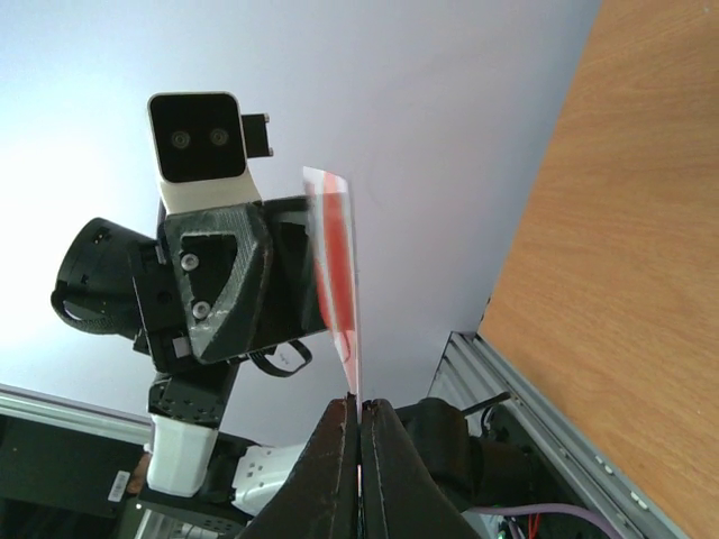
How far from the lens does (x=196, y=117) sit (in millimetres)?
207

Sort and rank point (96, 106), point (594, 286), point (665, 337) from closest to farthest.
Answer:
1. point (665, 337)
2. point (594, 286)
3. point (96, 106)

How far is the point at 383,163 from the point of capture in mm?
670

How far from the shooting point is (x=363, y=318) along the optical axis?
0.730 meters

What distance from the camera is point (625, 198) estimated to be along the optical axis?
42.6cm

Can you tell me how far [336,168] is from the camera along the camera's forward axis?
66.5 cm

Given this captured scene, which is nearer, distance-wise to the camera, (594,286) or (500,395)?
(594,286)

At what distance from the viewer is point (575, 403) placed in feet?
1.357

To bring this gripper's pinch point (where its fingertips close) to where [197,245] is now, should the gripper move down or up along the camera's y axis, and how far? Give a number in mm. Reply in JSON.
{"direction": "up", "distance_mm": 43}

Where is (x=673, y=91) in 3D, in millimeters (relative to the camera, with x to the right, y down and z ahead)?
(293, -161, 403)

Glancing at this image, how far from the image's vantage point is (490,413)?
1.769ft

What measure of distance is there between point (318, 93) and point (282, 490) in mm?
643

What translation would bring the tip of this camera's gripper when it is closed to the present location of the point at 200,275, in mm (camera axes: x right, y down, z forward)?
(-66, -30, 90)

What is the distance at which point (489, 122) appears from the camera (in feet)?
2.191

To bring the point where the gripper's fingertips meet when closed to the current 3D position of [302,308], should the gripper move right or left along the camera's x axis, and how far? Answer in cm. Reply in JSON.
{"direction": "left", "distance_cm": 2.5}

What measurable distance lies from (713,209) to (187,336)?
37.7cm

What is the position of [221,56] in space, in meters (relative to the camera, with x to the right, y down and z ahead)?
(-0.184, -0.287, 0.601)

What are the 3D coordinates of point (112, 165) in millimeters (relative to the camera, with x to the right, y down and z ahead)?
(-342, -142, 616)

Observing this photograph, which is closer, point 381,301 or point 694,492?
point 694,492

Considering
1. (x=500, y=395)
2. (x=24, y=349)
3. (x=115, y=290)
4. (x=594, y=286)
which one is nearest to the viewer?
(x=115, y=290)

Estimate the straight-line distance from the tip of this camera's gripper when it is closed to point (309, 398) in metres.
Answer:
0.678

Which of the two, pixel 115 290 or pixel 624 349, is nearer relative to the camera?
pixel 115 290

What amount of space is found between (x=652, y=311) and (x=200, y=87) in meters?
0.594

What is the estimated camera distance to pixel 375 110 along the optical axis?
65.1 cm

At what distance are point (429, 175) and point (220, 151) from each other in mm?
505

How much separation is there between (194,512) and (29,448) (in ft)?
1.864

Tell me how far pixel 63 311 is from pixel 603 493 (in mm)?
420
